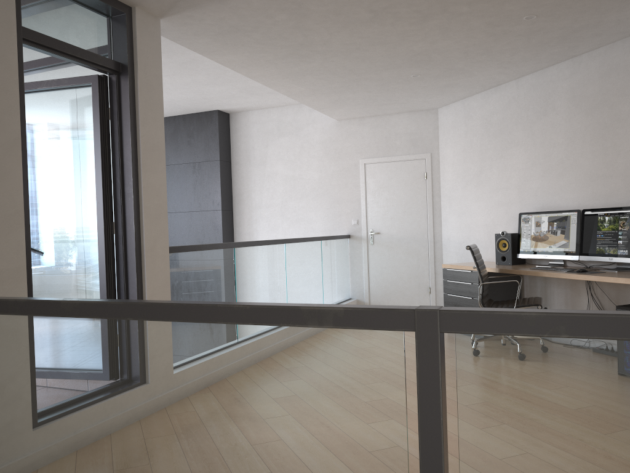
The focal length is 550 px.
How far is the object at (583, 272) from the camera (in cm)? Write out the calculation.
Opposite edges: (565, 272), (606, 272)
Physical size ≈ 34.6 cm
Size in pixels = 606 - 565 = 41 px
Depth = focal length × physical size / size in pixels = 550 × 34.6 / 41 = 464.1 cm
